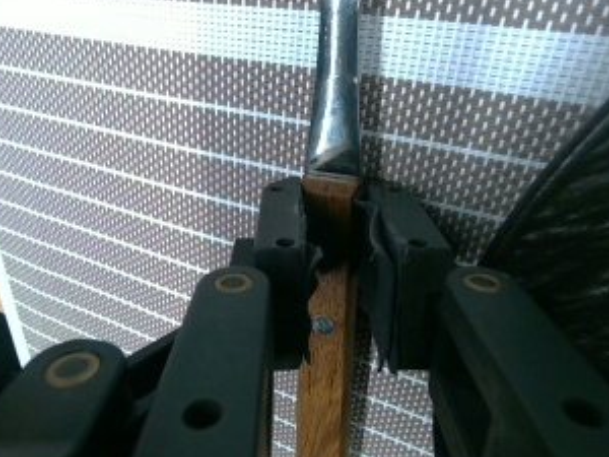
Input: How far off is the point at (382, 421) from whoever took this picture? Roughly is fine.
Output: 0.13 m.
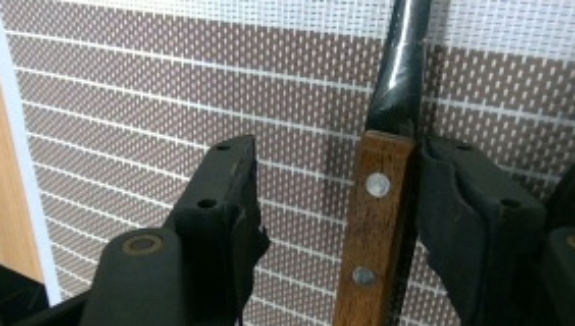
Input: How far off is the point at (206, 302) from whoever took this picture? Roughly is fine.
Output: 0.08 m.
